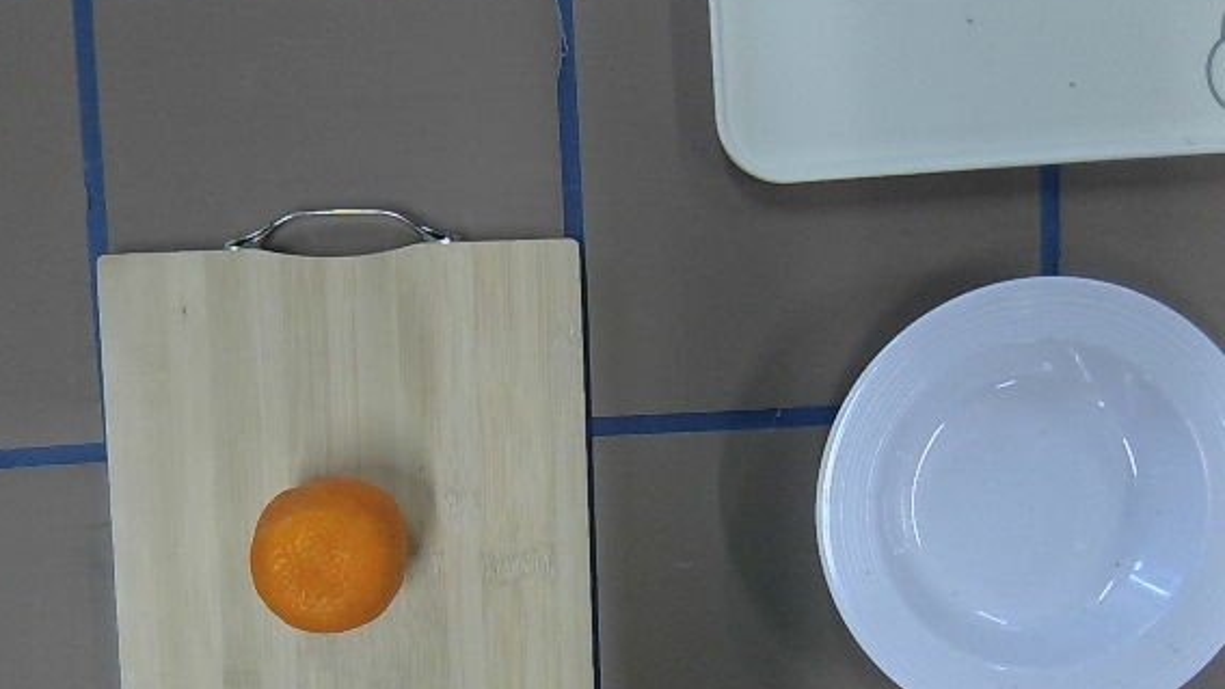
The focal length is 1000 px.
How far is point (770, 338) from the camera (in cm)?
51.6
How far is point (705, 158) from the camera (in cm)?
50.9
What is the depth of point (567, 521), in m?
0.519
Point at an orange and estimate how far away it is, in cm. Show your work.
Location: (329, 549)
Endpoints: (251, 555), (407, 555)
Size in the image = 407 − 251 = 156 px
Physical size ≈ 7.0 cm
Distance = focal length × physical size ÷ size in the image = 1000 × 7.0 ÷ 156 = 44.9 cm
